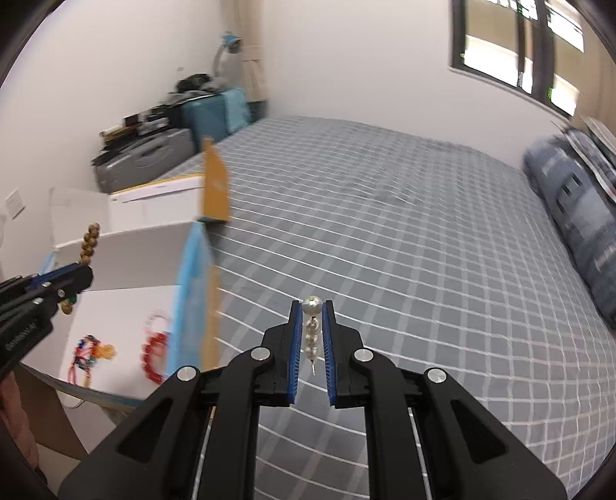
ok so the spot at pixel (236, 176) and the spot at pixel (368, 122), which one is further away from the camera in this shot the spot at pixel (368, 122)
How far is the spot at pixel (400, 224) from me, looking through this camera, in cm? 52.2 cm
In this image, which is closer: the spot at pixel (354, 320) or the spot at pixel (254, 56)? the spot at pixel (354, 320)
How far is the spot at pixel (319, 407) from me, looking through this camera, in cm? 22.7 cm
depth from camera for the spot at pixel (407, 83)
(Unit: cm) 83.8 cm
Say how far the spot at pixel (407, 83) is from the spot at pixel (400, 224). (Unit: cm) 81.5 cm
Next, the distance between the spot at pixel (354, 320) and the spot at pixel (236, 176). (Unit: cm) 59.6 cm
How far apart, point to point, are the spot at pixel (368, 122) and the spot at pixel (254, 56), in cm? 72.5 cm
